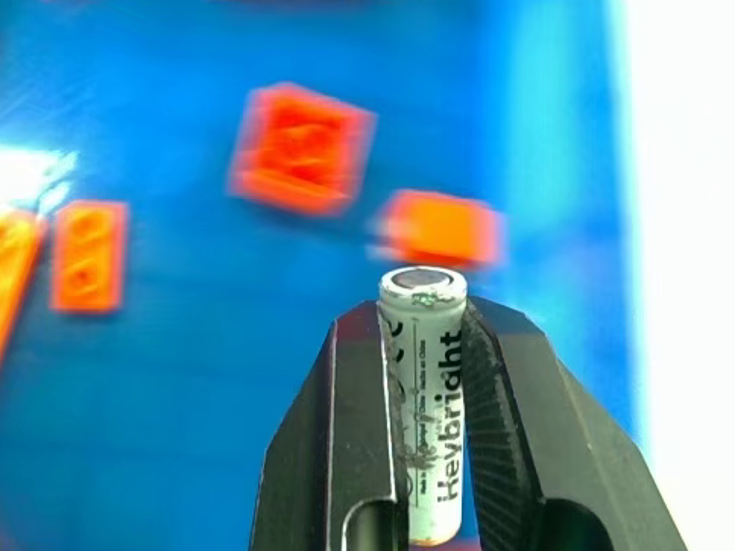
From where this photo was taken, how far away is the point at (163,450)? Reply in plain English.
The scene depth at the point at (163,450) is 167 millimeters.
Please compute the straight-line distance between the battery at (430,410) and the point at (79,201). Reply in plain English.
The Euclidean distance from the battery at (430,410) to the point at (79,201) measures 131 millimeters.
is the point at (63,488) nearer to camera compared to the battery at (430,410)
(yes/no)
No.
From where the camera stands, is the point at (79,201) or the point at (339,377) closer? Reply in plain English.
Checking the point at (79,201) against the point at (339,377), the one with less depth is the point at (339,377).
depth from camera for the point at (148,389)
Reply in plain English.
The estimated depth of the point at (148,389) from the camera is 169 millimeters.
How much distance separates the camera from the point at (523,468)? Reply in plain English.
The estimated depth of the point at (523,468) from the camera is 63 millimeters.
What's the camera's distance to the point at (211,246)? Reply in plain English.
From where the picture was taken, the point at (211,246) is about 185 millimeters away.
